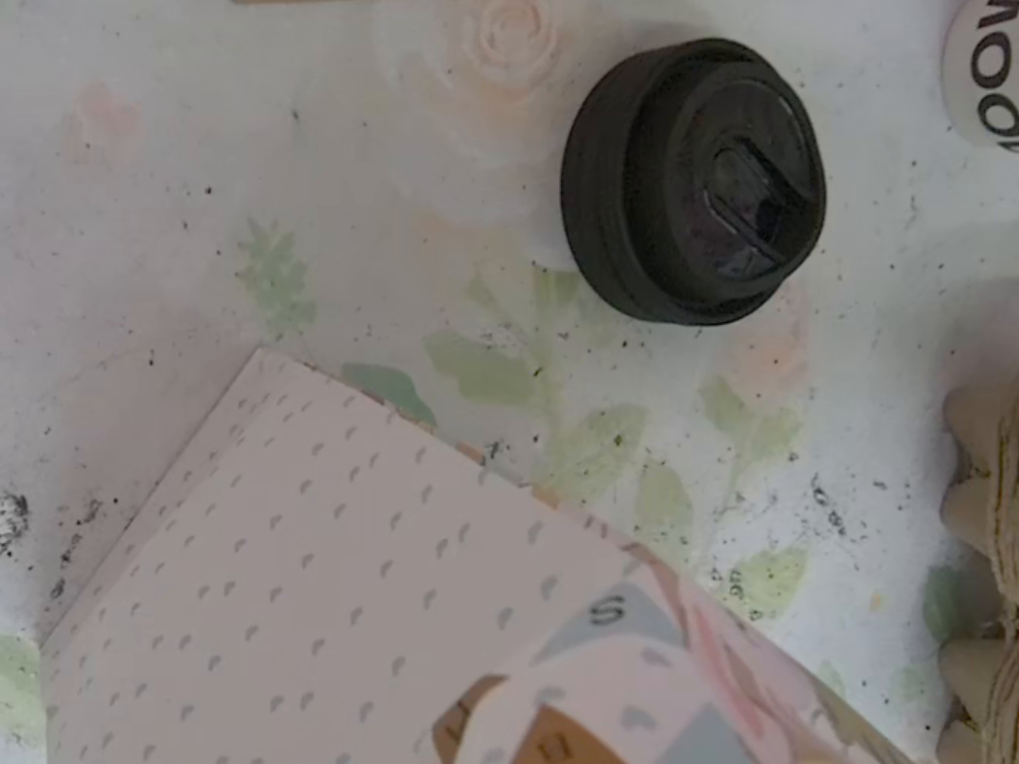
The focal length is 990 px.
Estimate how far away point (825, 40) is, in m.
0.38
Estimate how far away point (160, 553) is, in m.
0.27
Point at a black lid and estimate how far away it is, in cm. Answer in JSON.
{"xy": [693, 169], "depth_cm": 31.8}
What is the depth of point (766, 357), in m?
0.39
